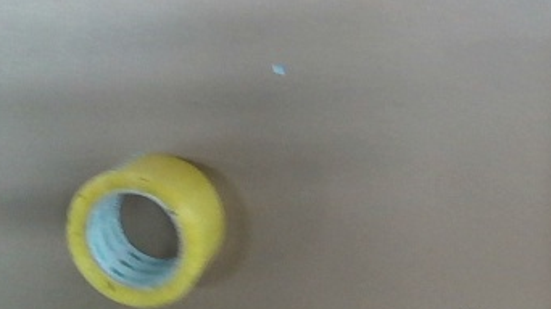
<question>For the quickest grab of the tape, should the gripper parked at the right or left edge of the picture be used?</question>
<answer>left</answer>
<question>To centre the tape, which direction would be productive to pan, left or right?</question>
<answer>left</answer>
